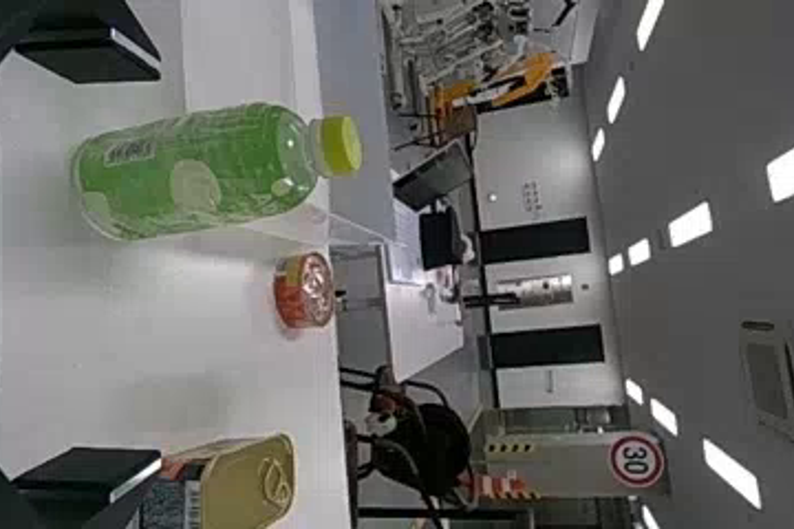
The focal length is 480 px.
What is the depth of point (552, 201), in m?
7.96
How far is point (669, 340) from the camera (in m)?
5.79
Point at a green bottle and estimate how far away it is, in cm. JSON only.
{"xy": [204, 170], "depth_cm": 24.1}
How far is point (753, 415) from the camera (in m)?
3.90
